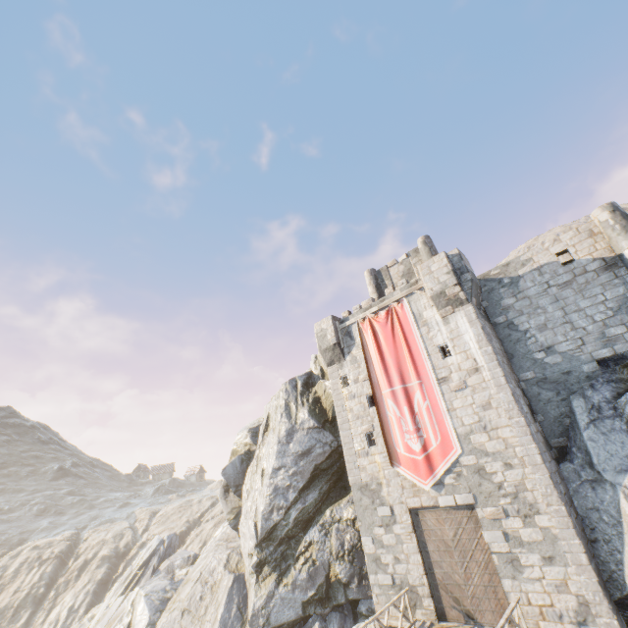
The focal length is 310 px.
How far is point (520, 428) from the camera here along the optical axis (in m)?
12.2

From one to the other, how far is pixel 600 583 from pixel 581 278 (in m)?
11.6

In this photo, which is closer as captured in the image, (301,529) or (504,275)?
(504,275)

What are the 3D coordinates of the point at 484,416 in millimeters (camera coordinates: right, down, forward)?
(7146, 4304, 13180)

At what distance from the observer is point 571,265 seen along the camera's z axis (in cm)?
1484

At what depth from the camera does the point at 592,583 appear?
10023 mm

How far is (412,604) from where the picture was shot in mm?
13336

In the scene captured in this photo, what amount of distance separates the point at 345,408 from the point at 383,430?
2629mm

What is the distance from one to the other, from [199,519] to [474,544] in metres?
51.7

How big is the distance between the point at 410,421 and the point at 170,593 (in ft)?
86.5

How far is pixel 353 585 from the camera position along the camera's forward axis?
1642 cm

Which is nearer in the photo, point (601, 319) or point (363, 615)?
point (601, 319)

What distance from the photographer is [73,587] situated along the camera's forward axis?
37562mm

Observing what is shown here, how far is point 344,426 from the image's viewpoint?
17.6 metres

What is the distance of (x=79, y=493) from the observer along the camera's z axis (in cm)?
7406

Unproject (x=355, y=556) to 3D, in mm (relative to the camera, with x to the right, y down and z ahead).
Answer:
(2237, 13028, 16844)

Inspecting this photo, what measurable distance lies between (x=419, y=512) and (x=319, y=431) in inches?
300

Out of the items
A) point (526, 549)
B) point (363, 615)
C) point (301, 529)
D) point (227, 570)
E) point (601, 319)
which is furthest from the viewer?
point (227, 570)

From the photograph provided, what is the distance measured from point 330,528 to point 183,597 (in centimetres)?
1518

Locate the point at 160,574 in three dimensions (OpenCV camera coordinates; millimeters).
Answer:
(-13999, 23750, 28625)

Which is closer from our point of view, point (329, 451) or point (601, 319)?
point (601, 319)

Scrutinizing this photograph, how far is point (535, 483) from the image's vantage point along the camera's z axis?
1158cm

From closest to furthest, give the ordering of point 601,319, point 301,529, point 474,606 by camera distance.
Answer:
point 474,606, point 601,319, point 301,529
